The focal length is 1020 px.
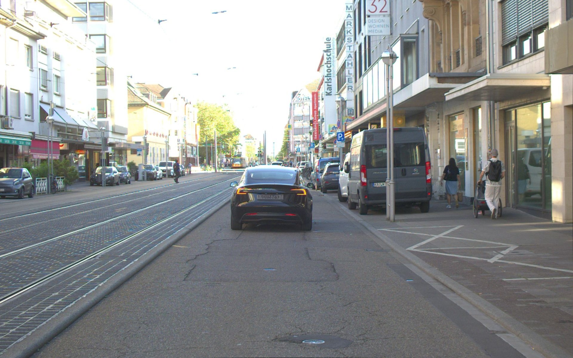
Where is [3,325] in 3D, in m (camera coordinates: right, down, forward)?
(-2.47, 1.31, 8.97)

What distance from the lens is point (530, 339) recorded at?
870cm

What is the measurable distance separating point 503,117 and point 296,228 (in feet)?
31.5

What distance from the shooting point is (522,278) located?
42.2 ft

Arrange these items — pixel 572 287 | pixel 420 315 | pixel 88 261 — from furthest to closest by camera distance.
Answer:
pixel 88 261
pixel 572 287
pixel 420 315

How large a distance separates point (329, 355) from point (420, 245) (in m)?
10.6

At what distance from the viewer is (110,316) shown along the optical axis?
1010cm

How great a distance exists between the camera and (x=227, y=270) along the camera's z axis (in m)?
14.2

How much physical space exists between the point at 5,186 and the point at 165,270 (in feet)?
125

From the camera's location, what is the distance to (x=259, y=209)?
2200cm

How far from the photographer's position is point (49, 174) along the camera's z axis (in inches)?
2277

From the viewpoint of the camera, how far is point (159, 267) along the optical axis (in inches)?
575

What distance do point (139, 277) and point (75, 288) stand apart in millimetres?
1705

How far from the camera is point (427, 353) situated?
26.7 ft

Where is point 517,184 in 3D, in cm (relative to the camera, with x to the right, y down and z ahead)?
(659, 26, 2894)

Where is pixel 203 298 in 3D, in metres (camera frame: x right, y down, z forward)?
(-0.90, 1.37, 11.42)

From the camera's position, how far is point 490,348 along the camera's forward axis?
328 inches

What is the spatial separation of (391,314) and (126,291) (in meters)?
3.40

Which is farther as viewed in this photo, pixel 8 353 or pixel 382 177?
pixel 382 177

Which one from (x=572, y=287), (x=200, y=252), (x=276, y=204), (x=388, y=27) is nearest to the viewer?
(x=572, y=287)

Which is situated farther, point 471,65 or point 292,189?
point 471,65

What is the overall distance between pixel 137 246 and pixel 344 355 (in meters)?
9.38

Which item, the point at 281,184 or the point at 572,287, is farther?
the point at 281,184
